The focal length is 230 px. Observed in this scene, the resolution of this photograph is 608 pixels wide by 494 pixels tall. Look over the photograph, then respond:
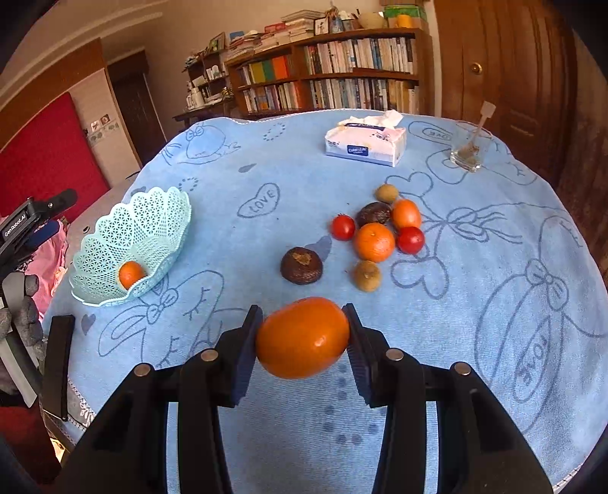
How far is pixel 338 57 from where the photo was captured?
1034 mm

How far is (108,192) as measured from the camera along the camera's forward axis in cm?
175.5

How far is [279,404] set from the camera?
5.74 inches

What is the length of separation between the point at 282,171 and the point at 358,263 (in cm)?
23.4

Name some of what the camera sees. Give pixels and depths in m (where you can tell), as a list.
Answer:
- orange fruit (303, 337): 0.091 m
- dark round fruit (373, 214): 0.238 m
- bookshelf (331, 72): 1.146 m
- glass (470, 150)
- mandarin (374, 242): 0.211 m
- dark brown fruit (301, 265): 0.216 m

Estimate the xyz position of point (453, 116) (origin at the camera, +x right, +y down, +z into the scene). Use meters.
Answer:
(0.873, -0.769, 0.968)

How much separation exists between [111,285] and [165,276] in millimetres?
103

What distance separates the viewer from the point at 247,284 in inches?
9.25

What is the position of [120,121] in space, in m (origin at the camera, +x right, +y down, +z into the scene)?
(-2.712, -1.924, 2.288)

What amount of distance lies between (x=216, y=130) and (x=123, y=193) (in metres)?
1.720

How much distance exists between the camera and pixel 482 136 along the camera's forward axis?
0.264 metres

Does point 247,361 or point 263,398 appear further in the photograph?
point 263,398

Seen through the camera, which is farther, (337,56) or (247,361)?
(337,56)

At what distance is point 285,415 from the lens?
0.456 ft

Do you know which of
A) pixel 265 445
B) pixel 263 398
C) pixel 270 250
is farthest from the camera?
pixel 270 250

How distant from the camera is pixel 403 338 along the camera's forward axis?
0.556 ft

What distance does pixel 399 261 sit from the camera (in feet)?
0.730

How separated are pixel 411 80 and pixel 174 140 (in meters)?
1.136
